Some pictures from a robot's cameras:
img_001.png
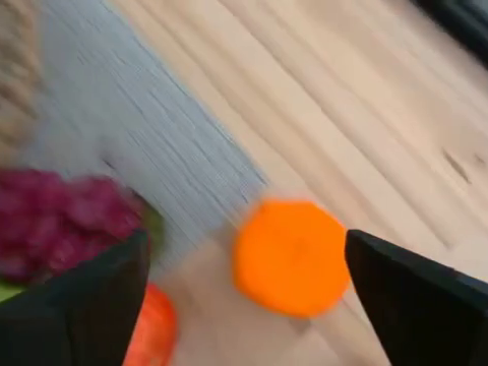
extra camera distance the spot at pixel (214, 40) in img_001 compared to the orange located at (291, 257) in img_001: 3.6 inches
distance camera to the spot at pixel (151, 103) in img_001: 10.4 inches
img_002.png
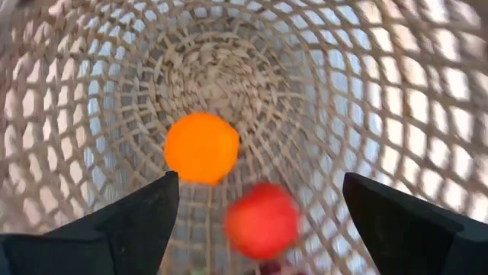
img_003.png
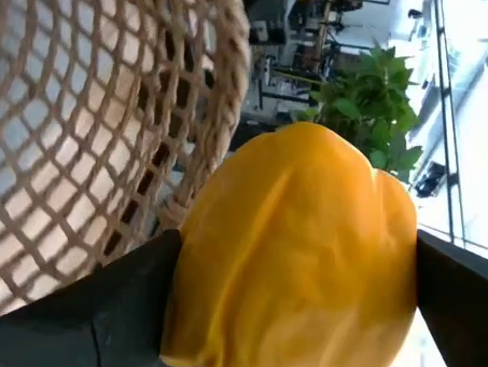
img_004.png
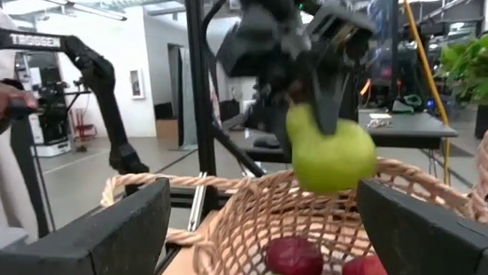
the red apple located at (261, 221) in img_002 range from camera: 8.1 inches
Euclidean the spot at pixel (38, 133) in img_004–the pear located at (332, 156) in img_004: 233.4 inches
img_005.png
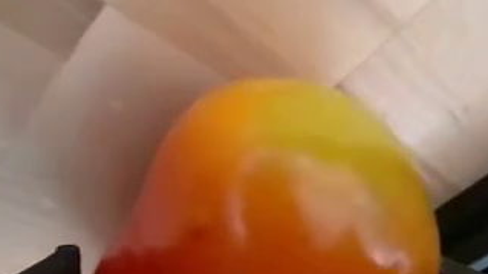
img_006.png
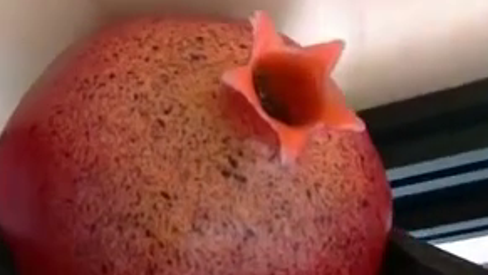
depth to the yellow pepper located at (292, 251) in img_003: 3.3 inches
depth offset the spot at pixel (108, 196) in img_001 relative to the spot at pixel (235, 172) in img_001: -2.2 inches
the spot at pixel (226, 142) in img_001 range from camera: 10.3 inches
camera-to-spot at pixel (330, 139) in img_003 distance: 3.6 inches
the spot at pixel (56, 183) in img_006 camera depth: 3.2 inches
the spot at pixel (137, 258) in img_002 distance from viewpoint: 2.8 inches
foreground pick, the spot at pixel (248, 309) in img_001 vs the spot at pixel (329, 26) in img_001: the spot at pixel (248, 309) in img_001
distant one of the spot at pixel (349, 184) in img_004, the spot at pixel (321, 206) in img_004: the spot at pixel (321, 206) in img_004
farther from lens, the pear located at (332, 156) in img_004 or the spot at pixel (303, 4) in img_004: the spot at pixel (303, 4) in img_004
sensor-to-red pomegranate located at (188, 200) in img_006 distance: 3.2 inches
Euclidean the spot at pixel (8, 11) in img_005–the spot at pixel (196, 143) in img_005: 1.5 inches
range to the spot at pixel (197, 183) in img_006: 3.2 inches
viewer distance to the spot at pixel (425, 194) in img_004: 13.6 inches
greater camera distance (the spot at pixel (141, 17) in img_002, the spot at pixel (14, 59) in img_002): the spot at pixel (141, 17) in img_002
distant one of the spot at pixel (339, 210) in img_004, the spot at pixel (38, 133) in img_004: the spot at pixel (38, 133) in img_004
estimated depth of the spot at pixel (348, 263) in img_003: 3.3 inches
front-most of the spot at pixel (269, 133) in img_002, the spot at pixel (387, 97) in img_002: the spot at pixel (387, 97) in img_002
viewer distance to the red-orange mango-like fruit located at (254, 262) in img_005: 3.0 inches
